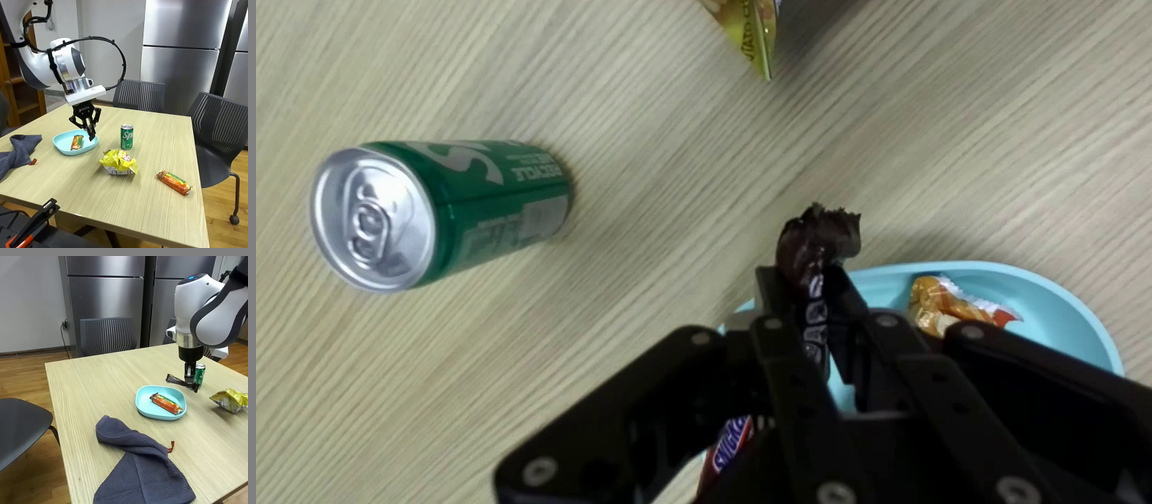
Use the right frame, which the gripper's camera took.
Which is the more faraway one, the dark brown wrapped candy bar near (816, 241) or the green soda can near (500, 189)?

the green soda can

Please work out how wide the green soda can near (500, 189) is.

5.3 cm

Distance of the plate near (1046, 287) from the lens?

21.0 cm

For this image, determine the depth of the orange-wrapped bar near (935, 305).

22.9 cm

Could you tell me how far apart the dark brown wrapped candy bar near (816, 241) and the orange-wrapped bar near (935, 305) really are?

11.0 cm

